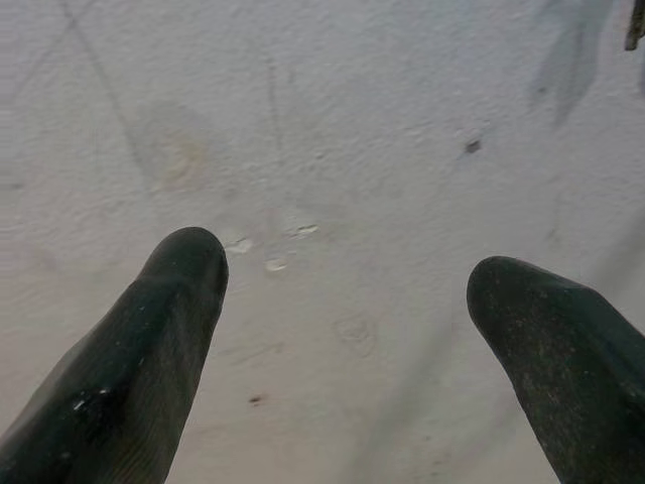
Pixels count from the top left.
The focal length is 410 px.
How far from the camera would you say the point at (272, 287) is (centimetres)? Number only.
26.0
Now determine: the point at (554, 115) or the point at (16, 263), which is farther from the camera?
point at (16, 263)
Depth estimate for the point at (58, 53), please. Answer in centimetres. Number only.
18.8
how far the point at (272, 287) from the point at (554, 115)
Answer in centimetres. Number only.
18.3
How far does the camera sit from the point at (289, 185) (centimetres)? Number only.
22.3
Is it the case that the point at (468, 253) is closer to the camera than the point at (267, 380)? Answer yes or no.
yes
